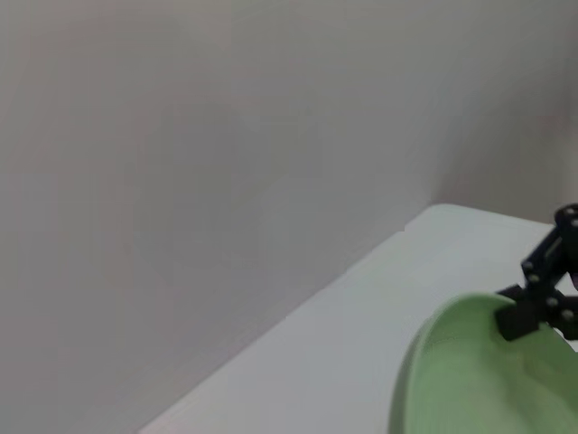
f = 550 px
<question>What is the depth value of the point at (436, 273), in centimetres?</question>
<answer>71.4 cm</answer>
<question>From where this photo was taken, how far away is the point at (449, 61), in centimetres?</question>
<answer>78.6 cm</answer>
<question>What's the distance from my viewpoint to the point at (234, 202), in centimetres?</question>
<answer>56.1 cm</answer>
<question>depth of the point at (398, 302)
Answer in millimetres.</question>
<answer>671 mm</answer>
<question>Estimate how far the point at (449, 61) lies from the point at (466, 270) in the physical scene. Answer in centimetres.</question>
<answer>30.0 cm</answer>
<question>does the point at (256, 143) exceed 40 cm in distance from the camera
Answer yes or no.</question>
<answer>yes</answer>
